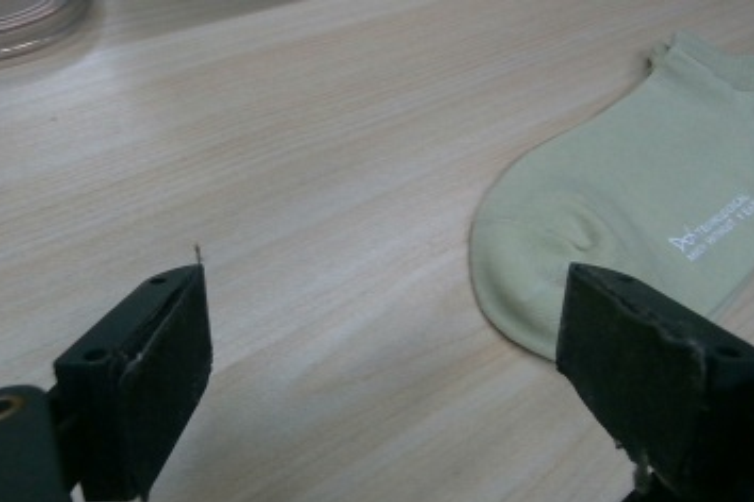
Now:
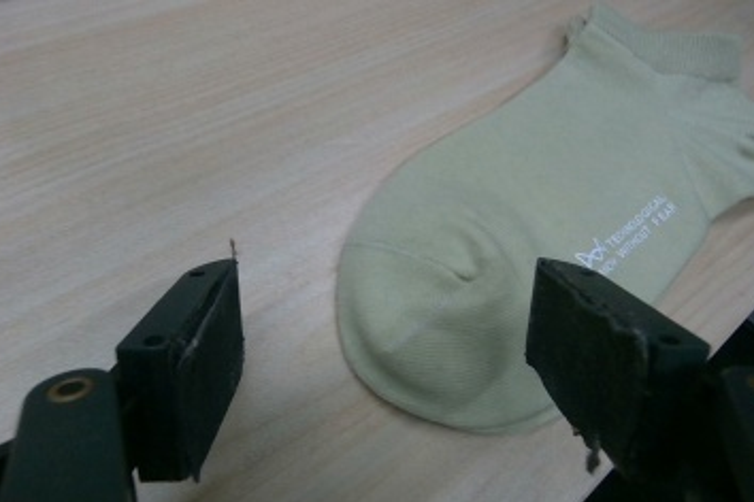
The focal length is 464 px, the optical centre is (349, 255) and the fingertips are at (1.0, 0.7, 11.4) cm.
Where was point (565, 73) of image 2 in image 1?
[652, 89]
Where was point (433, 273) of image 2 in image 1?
[554, 243]
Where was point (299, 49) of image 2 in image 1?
[422, 67]
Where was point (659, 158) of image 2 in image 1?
[740, 162]
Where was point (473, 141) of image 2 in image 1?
[576, 142]
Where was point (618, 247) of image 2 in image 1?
[707, 235]
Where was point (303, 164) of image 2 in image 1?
[435, 158]
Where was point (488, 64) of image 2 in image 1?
[582, 81]
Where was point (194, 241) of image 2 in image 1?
[353, 213]
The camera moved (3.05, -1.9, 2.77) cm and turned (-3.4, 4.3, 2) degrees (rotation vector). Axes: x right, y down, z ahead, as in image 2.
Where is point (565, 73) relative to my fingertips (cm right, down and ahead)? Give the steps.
In image 1: (652, 89)
Lens distortion: small
Corrected for the turn = (652, 89) rotated by (3.4, -4.3, -2) degrees = (605, 56)
Shift in x = 605 - 565 = 40 px
Pixels from centre = 605 - 349 = 256 px
Depth = (focal length × move right - pixels from centre × move ahead) / shift = (464 × 3.05 - 256 × 2.77) / 40 = (1415.2 - 709.12) / 40 = 706.08 / 40 = 17.7 cm
Right of the camera ≈ 8.4 cm
Down from the camera ≈ -7.1 cm
Offset = (right, down, depth) - fingertips = (8.4, -7.1, 17.7) - (1.0, 0.7, 11.4) = (7.4, -7.8, 6.3) cm
Would closing now pinch that exact spot? no
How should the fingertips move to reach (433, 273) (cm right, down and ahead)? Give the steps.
In image 1: (554, 243)
Lens distortion: small
Corrected for the turn = (554, 243) rotated by (3.4, -4.3, -2) degrees = (513, 210)
Shift in x = 513 - 433 = 80 px
Pixels from centre = 513 - 349 = 164 px
Depth = (focal length × move right - pixels from centre × move ahead) / shift = (464 × 3.05 - 164 × 2.77) / 80 = (1415.2 - 454.28) / 80 = 960.92 / 80 = 12.0 cm
Right of the camera = (x - centre x) × depth / focal length = (433 - 349) × 12.0 / 464 = 2.2 cm
Down from the camera = (y - centre y) × depth / focal length = (273 - 255) × 12.0 / 464 = 0.5 cm
Offset = (right, down, depth) - fingertips = (2.2, 0.5, 12.0) - (1.0, 0.7, 11.4) = (1.2, -0.2, 0.6) cm
Would closing now pinch that exact spot? maybe
